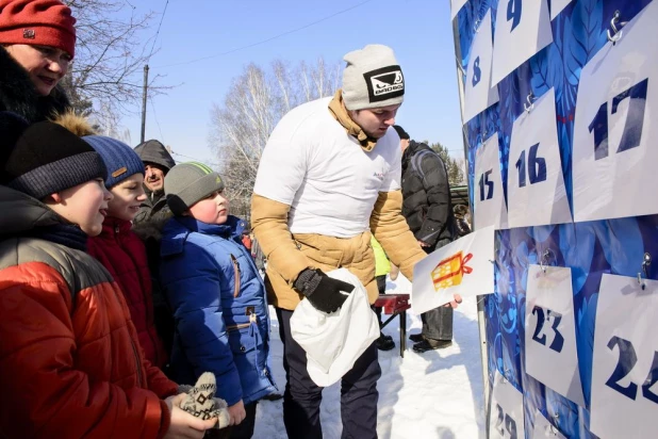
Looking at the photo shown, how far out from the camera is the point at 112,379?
4.22 ft

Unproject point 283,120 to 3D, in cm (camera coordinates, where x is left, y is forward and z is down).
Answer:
(20, 221, -43)

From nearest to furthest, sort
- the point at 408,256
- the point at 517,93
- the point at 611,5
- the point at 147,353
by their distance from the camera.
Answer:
1. the point at 611,5
2. the point at 517,93
3. the point at 147,353
4. the point at 408,256

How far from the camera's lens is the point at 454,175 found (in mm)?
37938

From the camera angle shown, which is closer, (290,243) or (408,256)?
(290,243)

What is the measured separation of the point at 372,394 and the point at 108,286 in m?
1.40

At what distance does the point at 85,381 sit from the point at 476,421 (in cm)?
252

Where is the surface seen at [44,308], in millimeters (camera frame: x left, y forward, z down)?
(607, 1077, 189)

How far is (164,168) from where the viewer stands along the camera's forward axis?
140 inches

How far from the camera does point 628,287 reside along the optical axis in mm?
1075

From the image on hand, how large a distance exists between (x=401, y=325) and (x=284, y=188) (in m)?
2.62

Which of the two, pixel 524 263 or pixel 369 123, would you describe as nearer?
pixel 524 263

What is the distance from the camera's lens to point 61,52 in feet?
6.82

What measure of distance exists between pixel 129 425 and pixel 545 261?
119 centimetres

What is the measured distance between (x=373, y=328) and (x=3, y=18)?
193 cm

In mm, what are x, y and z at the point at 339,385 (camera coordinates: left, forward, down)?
(-78, 3914, 1282)

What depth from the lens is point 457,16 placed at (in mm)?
2229

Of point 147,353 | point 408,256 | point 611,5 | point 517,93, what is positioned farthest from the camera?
point 408,256

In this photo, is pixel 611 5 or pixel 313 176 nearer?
pixel 611 5

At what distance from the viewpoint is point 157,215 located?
2.58 metres

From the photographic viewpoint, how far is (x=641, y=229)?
103 centimetres

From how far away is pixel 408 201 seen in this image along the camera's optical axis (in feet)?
15.0

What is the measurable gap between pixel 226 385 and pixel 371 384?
0.71 meters
